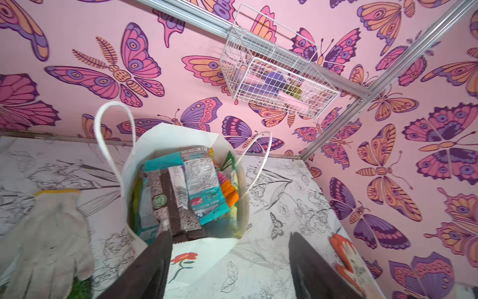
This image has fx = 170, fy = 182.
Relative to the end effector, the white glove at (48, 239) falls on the left.
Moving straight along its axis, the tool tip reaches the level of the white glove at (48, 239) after 162 mm.
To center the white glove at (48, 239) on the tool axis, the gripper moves 354 mm left and 216 mm down.
